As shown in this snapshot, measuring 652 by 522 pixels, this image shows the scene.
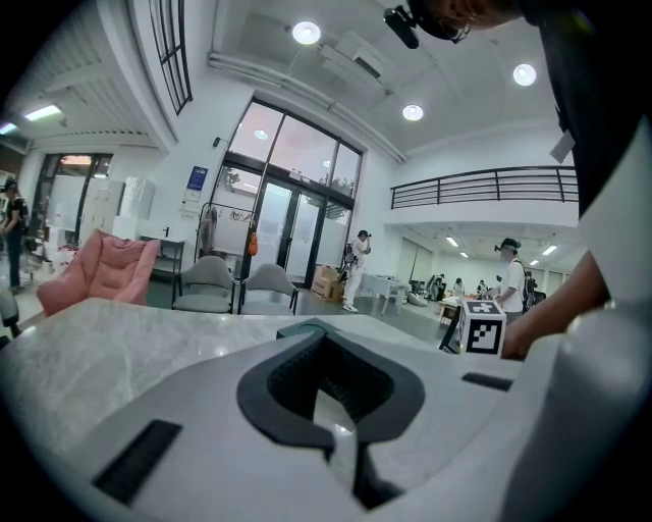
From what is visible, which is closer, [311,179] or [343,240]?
[311,179]

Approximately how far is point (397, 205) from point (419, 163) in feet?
5.107

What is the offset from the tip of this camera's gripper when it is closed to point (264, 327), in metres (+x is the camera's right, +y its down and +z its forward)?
(-0.210, 0.178, 0.360)

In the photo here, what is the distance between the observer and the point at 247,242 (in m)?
3.007

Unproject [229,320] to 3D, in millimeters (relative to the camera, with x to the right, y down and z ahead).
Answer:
(-319, 209, 449)

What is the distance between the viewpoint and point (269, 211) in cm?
327.1

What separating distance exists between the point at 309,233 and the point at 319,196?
3.390ft

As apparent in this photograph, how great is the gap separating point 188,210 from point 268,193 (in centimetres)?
166.9

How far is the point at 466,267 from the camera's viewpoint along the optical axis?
15.169ft

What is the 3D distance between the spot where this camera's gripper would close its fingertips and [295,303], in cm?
134.4

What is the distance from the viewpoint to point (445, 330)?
2629 millimetres

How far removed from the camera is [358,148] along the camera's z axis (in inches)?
163.58

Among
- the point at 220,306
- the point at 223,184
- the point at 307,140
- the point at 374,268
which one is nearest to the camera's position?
the point at 220,306

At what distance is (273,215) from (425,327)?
4098mm

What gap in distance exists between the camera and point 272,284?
5.015ft

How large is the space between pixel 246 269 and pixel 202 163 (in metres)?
2.316

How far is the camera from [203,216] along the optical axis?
2378mm

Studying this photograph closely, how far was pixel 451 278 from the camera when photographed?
5.036 metres

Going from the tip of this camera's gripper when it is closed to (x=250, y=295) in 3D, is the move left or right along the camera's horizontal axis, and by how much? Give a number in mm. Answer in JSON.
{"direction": "left", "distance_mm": 1461}

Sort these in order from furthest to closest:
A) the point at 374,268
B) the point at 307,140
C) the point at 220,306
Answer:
the point at 374,268 → the point at 307,140 → the point at 220,306

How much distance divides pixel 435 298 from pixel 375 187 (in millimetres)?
5006

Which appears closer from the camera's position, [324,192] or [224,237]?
[224,237]

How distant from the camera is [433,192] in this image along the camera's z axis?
11.739 feet

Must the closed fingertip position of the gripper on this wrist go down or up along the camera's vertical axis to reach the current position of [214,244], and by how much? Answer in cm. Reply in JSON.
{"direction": "up", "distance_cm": 33.8}

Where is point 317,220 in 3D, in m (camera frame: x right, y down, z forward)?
(-0.193, -0.983, 3.921)

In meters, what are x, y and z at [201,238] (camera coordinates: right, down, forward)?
(-2.294, -0.381, 2.404)
